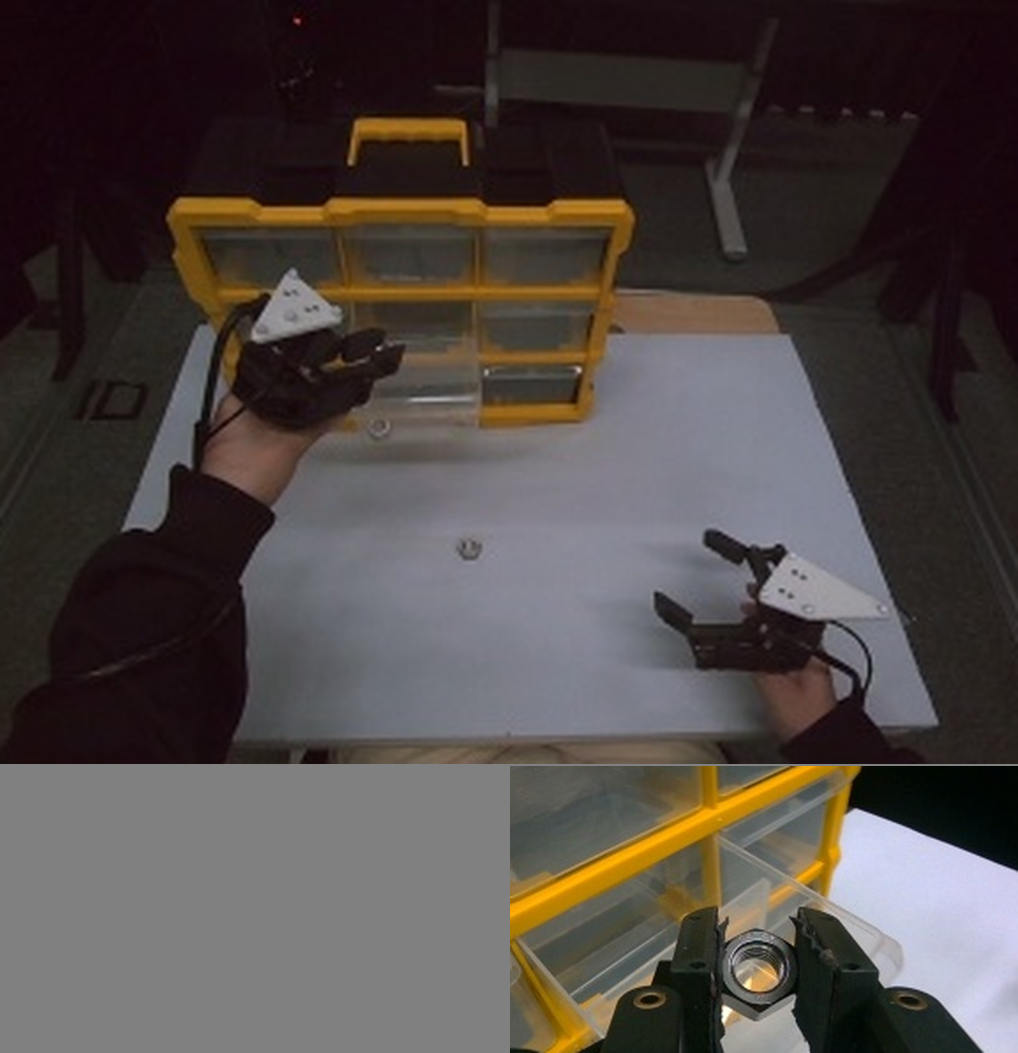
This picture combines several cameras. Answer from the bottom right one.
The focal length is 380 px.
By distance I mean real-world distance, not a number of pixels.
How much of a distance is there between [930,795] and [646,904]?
23.27 inches

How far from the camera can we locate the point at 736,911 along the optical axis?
196 mm

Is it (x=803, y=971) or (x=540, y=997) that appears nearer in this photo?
(x=803, y=971)

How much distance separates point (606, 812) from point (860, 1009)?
14.1 cm

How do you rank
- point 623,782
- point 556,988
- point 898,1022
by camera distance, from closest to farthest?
point 898,1022, point 556,988, point 623,782

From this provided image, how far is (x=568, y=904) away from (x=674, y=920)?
11.0 cm

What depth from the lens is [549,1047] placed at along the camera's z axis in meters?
0.197

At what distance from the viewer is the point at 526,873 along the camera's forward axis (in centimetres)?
14.8

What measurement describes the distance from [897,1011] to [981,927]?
0.447 m

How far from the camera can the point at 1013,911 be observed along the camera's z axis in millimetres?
481

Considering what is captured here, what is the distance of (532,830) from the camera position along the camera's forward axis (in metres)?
0.143

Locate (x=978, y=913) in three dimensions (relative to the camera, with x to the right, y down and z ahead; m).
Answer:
(0.248, 0.005, 0.476)

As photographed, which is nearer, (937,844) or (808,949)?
(808,949)

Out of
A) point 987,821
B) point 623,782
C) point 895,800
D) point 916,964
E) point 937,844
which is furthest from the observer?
point 895,800

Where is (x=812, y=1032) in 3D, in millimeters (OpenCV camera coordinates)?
(11, 28, 88)

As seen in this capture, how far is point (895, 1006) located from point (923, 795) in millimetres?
690

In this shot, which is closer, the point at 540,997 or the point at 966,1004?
the point at 540,997

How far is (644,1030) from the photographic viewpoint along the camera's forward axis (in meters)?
0.060

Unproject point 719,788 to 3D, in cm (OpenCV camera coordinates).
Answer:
(-2.5, -6.7, 21.1)

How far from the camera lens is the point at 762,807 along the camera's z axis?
23.4 cm

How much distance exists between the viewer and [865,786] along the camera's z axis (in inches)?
29.06

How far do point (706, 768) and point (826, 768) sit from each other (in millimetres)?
106

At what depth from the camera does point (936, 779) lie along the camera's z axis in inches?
25.98
